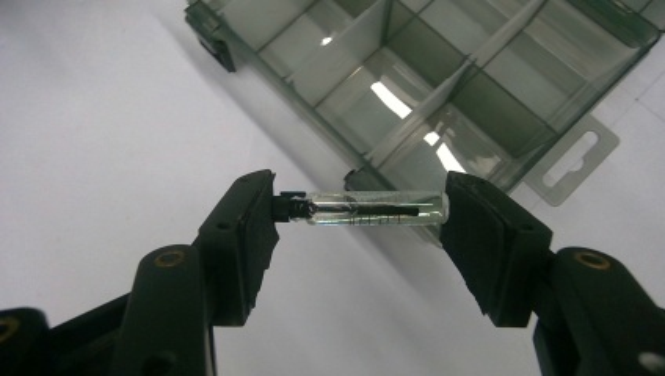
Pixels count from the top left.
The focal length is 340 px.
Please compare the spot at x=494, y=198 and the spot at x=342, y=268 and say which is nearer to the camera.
The spot at x=494, y=198.
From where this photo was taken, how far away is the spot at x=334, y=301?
17.0 cm.
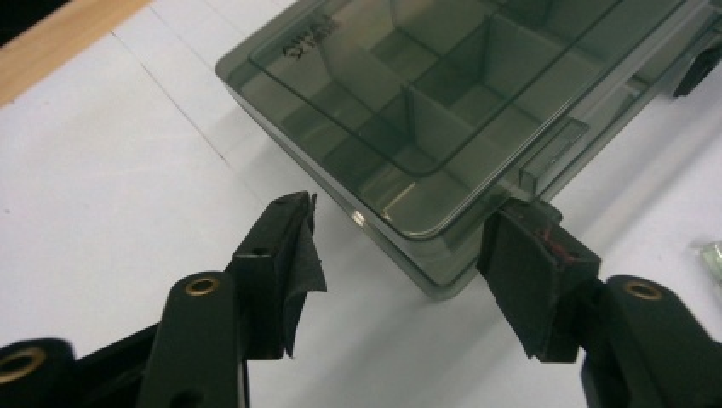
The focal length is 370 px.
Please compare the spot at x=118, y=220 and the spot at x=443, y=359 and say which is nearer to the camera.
The spot at x=443, y=359.
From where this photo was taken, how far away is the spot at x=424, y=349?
14.2 cm.
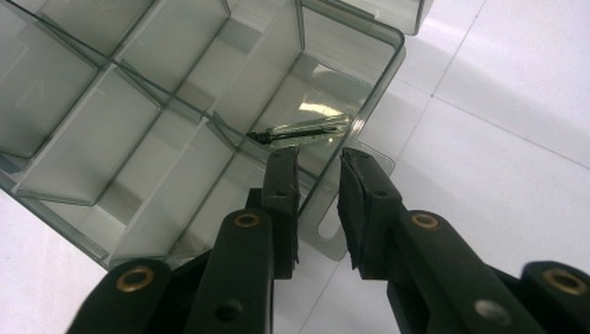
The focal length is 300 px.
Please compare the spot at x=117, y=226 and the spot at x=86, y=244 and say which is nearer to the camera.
The spot at x=86, y=244.
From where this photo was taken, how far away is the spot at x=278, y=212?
7.6 cm.
